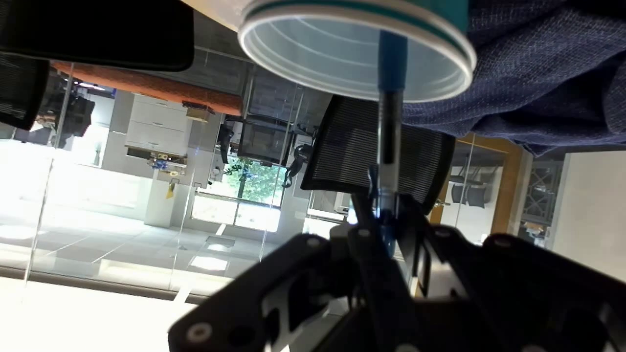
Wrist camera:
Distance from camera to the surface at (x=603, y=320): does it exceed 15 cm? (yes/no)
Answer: No.
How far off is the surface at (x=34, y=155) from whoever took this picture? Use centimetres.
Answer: The surface at (x=34, y=155) appears at a camera distance of 434.2 cm.
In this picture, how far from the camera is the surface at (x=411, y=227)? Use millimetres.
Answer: The surface at (x=411, y=227) sits 138 mm from the camera.
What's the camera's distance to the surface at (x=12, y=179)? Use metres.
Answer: The surface at (x=12, y=179) appears at a camera distance of 4.262 m.
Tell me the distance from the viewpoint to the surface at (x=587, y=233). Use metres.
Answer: The surface at (x=587, y=233) is at a depth of 3.746 m.
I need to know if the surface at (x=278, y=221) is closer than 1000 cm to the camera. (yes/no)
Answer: Yes.
